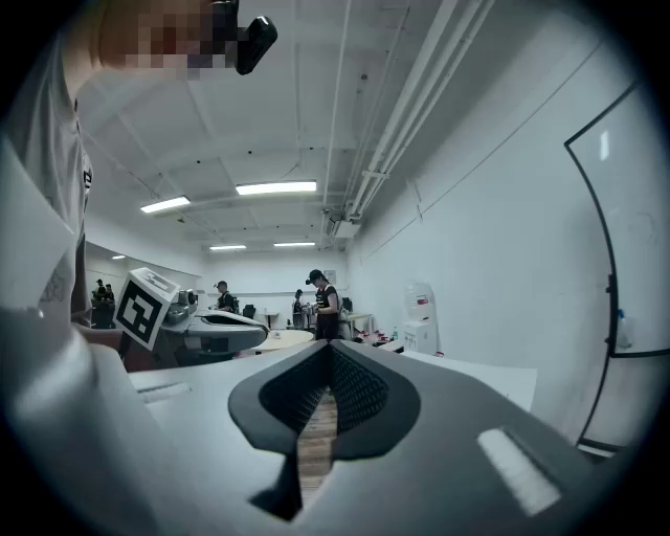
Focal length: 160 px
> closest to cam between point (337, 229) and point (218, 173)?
Going with point (218, 173).
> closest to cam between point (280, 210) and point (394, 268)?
Going with point (394, 268).
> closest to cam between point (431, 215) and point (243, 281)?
Going with point (431, 215).
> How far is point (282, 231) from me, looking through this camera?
About 466 cm from the camera.
